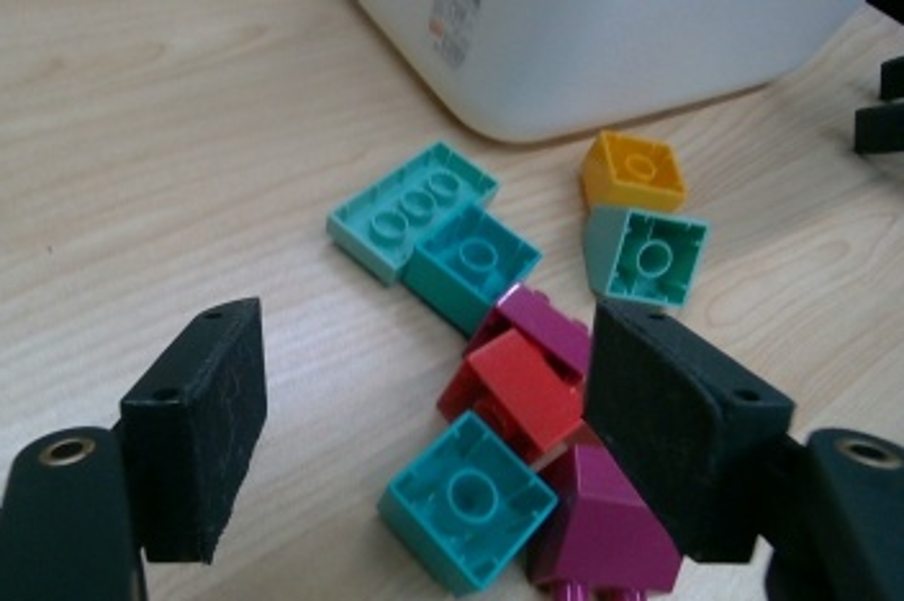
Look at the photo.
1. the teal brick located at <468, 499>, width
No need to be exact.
3 cm.
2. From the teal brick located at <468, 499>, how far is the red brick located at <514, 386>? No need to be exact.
3 cm.
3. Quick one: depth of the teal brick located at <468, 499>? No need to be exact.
14 cm.
